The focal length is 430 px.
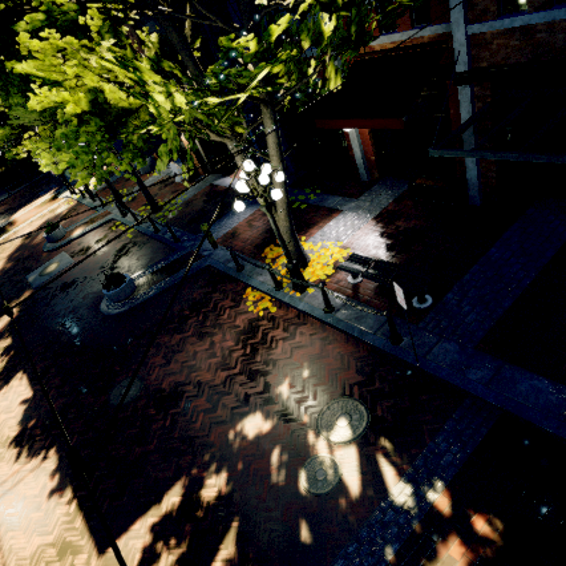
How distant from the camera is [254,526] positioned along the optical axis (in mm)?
6977

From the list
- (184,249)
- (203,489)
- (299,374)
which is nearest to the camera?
(203,489)

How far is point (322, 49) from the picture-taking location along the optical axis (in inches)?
347

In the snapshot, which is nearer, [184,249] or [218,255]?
[218,255]

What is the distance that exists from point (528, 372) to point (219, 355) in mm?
6785

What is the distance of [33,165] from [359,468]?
43.2 meters

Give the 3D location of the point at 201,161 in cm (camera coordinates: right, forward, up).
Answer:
(-397, 2104, 584)

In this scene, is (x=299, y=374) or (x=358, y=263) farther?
(x=358, y=263)

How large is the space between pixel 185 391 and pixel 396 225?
23.9ft

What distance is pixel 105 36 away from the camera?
7.32 meters

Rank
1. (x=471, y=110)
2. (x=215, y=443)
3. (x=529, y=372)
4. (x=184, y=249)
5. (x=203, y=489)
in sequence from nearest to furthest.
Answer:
(x=529, y=372), (x=203, y=489), (x=215, y=443), (x=471, y=110), (x=184, y=249)

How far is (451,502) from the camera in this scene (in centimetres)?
621

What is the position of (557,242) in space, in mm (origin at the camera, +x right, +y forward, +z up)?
(5998, 9387, 850)

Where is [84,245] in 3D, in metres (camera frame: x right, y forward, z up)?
(-9.57, 20.58, 1.75)

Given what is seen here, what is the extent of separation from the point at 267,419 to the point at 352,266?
4.21 meters

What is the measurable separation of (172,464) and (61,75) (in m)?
8.23

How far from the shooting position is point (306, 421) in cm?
824

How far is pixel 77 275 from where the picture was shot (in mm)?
18008

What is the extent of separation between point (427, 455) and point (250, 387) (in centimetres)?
409

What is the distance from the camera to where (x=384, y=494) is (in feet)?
21.8

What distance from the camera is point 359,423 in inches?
307

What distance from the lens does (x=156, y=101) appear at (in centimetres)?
624

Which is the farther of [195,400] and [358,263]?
[358,263]
